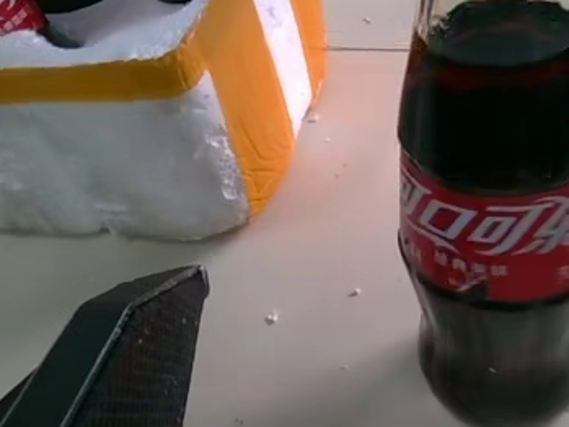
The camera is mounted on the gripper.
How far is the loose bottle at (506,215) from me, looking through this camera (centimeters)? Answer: Approximately 13.3 centimeters.
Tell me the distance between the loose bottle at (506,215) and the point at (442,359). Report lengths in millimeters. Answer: Approximately 85 millimeters.
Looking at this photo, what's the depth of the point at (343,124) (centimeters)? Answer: Approximately 33.2 centimeters.
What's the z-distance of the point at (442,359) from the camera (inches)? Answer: Approximately 8.0 inches.
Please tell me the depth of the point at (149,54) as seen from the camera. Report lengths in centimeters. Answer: Approximately 21.4 centimeters.
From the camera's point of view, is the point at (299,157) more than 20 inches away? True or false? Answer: False.
